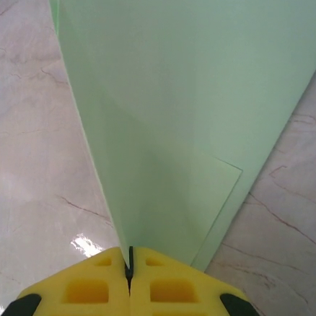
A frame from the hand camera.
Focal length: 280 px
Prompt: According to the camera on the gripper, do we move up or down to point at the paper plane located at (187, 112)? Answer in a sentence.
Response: The answer is up.

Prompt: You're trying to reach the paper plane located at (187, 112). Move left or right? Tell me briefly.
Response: Right, no doubt.

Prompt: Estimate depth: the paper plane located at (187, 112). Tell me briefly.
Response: Maybe 9.5 cm.

